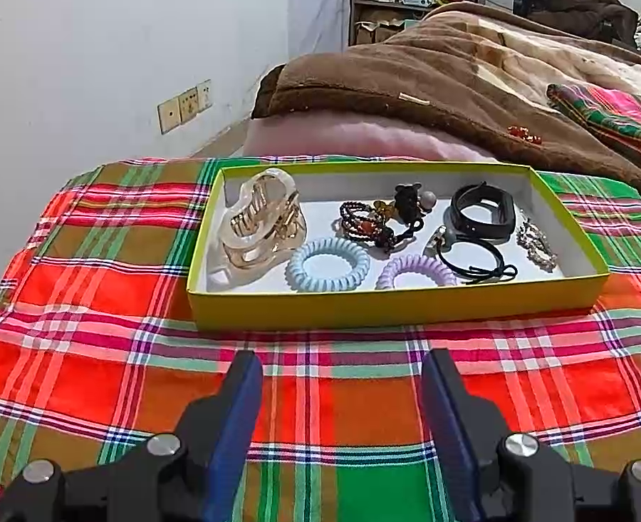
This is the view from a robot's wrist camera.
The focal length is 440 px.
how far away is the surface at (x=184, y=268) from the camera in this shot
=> I'd say 30.6 centimeters.
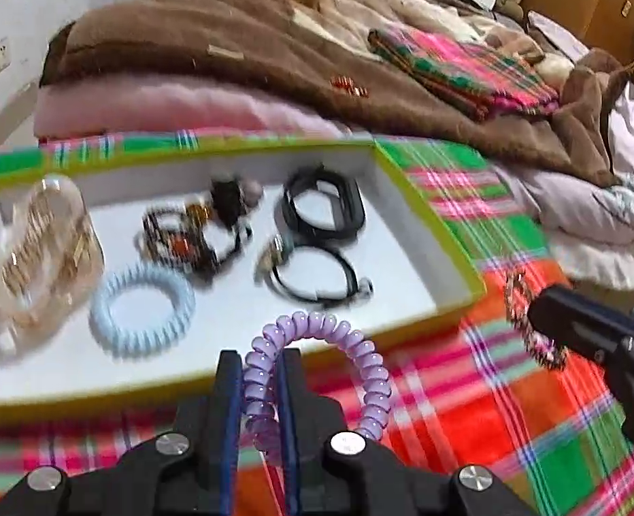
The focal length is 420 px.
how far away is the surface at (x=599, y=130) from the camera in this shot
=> I'd say 71.6 centimeters.
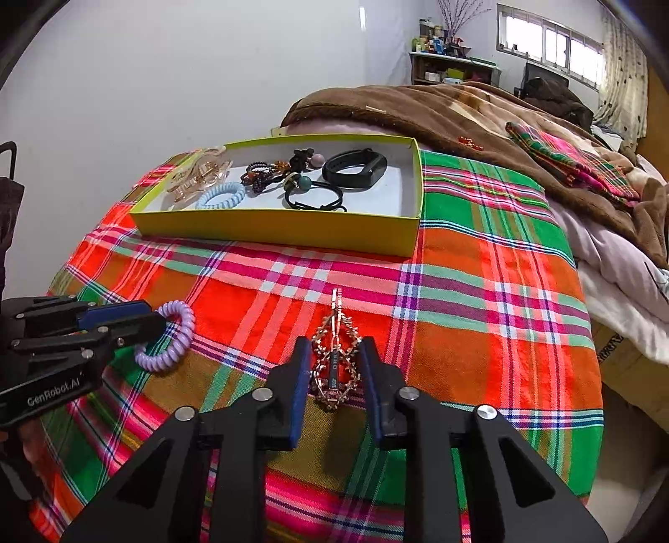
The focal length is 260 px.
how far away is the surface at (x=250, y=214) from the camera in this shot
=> I'd say 16.6 centimeters.
